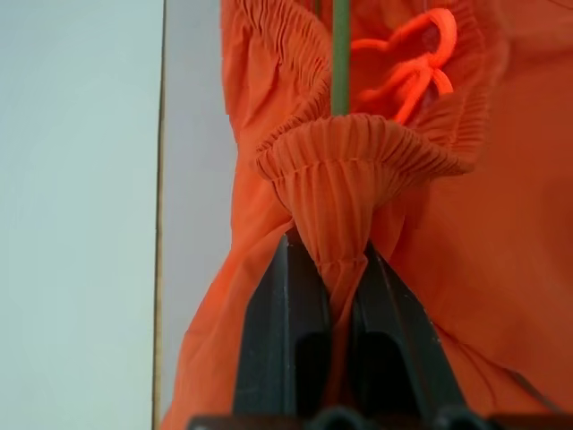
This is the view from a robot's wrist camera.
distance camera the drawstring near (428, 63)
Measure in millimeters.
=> Around 109 mm
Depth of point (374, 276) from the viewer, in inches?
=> Around 2.6 in
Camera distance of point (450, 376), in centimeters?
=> Around 5.6 cm
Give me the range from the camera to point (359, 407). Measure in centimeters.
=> Around 6.4 cm
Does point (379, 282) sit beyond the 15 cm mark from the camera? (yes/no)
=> No
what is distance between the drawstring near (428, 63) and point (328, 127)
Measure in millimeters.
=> Around 68 mm
